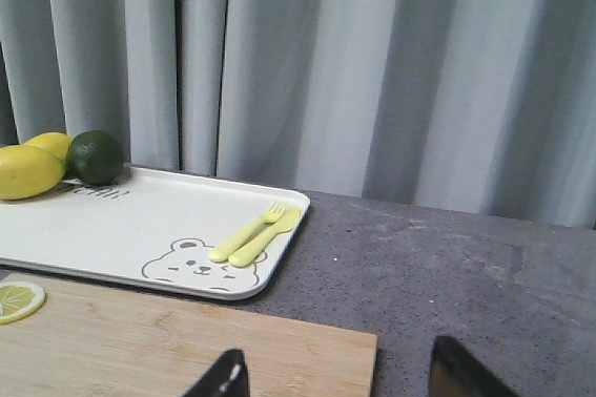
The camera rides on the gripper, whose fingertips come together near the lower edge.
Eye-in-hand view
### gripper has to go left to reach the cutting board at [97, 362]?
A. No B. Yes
B. Yes

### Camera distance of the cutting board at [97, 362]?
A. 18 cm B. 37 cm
B. 37 cm

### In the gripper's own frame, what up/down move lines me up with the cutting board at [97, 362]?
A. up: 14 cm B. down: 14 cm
B. down: 14 cm

